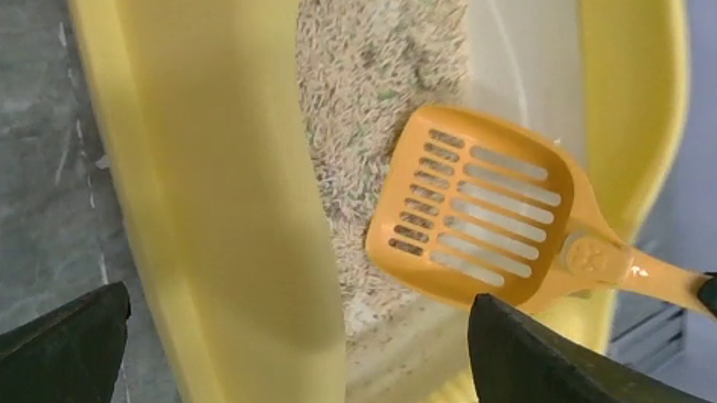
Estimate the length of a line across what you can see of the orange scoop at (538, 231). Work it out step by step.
Physical size: about 16.8 cm
Edge pixels: (386, 182), (700, 284)
Size in pixels = sqrt((700 - 386)^2 + (284 - 182)^2) = 330 px
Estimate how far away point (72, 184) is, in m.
0.27
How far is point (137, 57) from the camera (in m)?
0.18
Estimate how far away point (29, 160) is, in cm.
25.3
